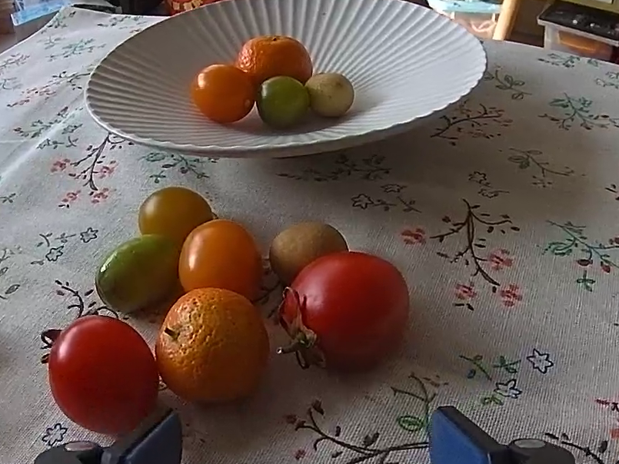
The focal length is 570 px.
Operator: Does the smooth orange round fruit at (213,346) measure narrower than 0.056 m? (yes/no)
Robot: Yes
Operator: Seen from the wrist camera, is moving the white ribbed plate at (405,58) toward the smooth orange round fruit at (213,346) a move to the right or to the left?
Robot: Left
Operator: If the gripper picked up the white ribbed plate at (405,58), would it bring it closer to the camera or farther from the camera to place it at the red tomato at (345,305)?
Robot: Closer
